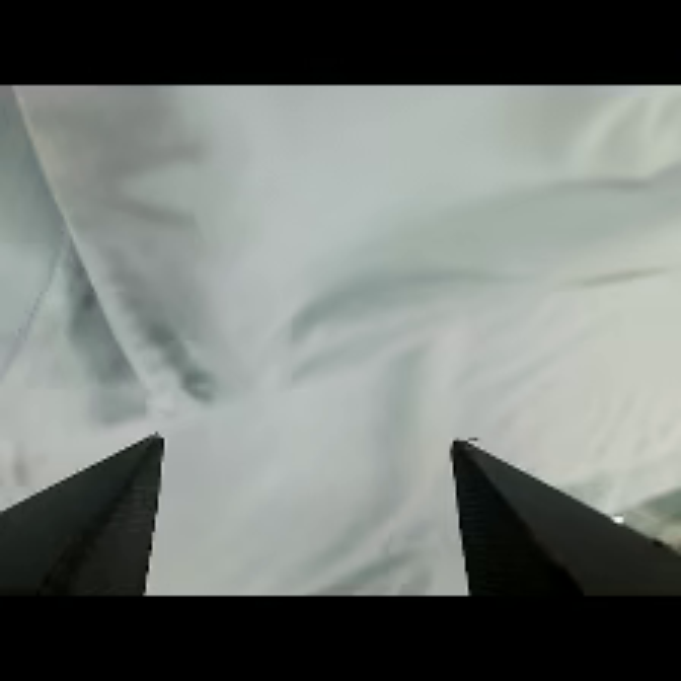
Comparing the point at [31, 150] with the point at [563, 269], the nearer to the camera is the point at [31, 150].
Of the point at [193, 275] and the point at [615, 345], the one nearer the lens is the point at [193, 275].
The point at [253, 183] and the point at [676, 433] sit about 34.8 centimetres from each other.
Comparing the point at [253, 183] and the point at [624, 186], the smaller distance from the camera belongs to the point at [253, 183].
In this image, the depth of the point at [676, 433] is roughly 43.4 centimetres.
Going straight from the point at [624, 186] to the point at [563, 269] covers 3.6 centimetres.
